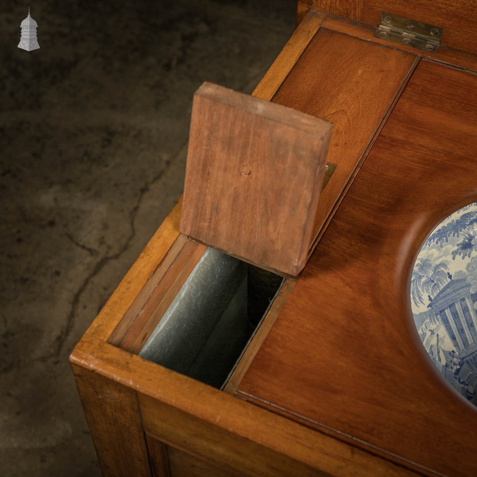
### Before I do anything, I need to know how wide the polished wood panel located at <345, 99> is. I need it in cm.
I'd say 13.0 centimeters.

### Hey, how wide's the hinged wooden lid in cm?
13.8 centimeters

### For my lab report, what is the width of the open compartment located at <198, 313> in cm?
That'd be about 15.0 centimeters.

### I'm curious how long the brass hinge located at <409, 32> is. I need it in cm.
Roughly 7.6 centimeters at its longest.

